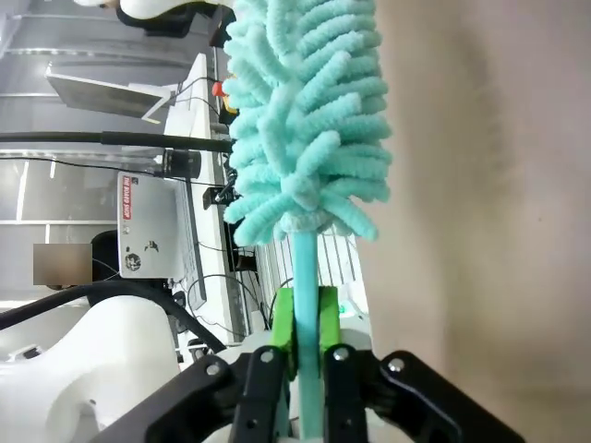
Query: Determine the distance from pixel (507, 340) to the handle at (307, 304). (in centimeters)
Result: 16.5
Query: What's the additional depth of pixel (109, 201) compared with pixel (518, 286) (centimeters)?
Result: 237.1
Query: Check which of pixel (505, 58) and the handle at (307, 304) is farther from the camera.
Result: pixel (505, 58)
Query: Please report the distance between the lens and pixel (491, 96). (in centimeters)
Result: 20.1
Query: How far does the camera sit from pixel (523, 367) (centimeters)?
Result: 17.9
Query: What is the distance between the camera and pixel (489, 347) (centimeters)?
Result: 20.4
